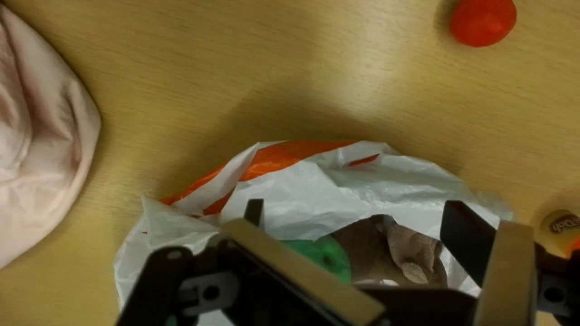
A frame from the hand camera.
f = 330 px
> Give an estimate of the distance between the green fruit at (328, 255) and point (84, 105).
9.7 in
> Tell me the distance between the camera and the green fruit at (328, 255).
11.0 in
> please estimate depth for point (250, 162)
10.5 in
